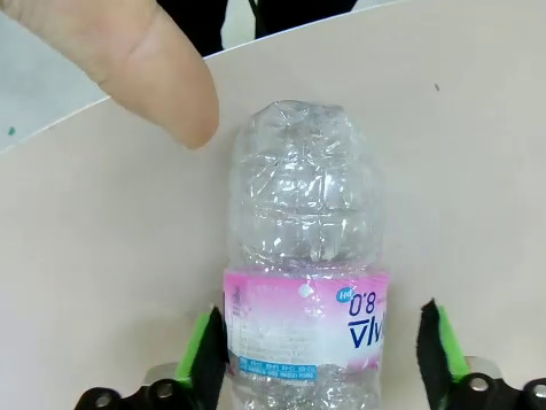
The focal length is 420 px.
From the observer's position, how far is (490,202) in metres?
0.173

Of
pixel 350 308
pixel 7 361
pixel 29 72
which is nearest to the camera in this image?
pixel 350 308

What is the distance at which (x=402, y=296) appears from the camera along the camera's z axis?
0.171 m

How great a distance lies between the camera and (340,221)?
0.404ft

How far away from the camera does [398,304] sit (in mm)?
170

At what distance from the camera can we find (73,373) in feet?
0.541

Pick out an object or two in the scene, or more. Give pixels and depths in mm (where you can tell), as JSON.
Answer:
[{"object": "pink label", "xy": [304, 327], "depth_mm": 120}, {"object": "clear plastic bottle", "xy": [304, 222]}]

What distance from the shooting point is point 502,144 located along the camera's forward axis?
17.5cm

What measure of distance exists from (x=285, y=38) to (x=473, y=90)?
0.090m

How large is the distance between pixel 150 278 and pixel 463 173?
5.66 inches

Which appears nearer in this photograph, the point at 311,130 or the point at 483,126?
the point at 311,130

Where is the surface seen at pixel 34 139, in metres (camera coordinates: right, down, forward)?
(-0.109, -0.030, 0.167)

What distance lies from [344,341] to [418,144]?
9.6 cm

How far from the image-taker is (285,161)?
0.125 meters

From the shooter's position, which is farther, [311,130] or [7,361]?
[7,361]

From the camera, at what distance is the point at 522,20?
0.177m

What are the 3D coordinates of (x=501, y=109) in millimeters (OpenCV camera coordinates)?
(109, -46, 175)

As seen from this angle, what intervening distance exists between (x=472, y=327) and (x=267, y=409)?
4.13 inches
